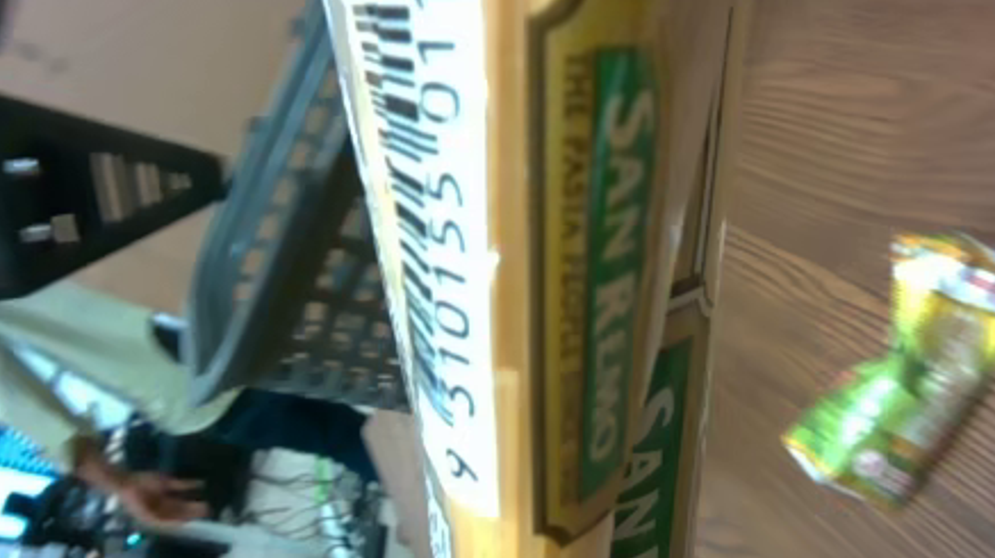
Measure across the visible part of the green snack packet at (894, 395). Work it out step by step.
Actual size ≈ 13.2 cm
Opposite edges: (840, 490), (980, 247)
Size in pixels = √((980 - 840)² + (490 - 247)²) = 280 px
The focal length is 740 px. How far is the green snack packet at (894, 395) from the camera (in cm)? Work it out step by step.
Depth = focal length × actual size / size in pixels = 740 × 13.2 / 280 = 34.9 cm
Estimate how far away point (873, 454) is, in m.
0.340
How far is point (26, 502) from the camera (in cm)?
228.9
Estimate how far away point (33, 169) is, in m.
0.245
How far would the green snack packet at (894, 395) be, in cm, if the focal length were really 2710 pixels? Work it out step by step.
Depth = focal length × actual size / size in pixels = 2710 × 13.2 / 280 = 127.8 cm
